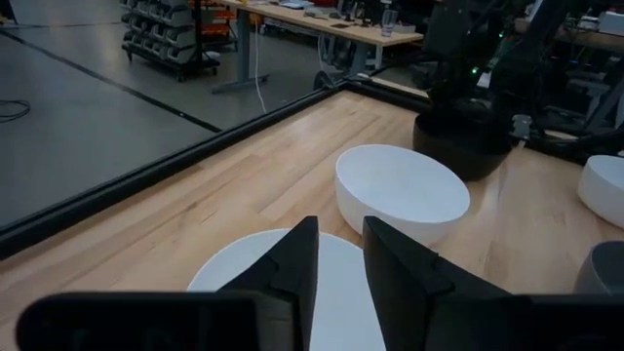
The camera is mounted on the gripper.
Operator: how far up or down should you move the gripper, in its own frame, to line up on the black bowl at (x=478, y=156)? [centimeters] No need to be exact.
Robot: 7 cm down
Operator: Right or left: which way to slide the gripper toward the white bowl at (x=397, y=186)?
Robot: Right
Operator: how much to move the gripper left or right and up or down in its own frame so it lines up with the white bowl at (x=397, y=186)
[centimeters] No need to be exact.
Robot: 10 cm right and 10 cm down
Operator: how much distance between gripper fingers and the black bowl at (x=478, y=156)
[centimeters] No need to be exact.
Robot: 43 cm
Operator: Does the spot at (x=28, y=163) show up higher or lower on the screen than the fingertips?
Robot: Higher
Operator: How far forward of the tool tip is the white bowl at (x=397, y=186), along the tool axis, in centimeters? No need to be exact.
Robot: 30 cm
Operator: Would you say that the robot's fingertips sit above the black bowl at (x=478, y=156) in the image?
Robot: No
